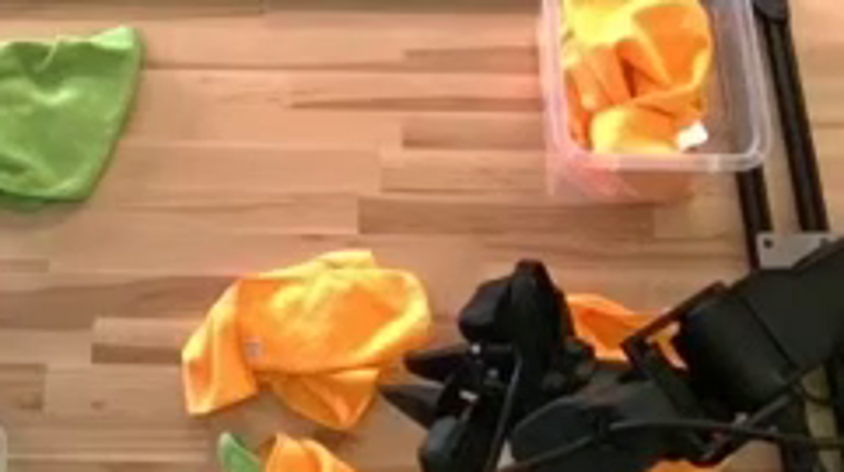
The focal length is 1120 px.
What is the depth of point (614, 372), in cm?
66.8
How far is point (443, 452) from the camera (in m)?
0.658
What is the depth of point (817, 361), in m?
0.603
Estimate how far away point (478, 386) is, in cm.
77.1
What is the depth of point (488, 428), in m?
0.698
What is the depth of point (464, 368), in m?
0.769
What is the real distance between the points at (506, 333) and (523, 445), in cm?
9.5
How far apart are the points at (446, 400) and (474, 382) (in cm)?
7.0
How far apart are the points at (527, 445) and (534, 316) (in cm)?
8.9
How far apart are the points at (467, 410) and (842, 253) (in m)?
0.241
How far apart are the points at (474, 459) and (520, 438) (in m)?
0.052
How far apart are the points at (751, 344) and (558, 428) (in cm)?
11.7
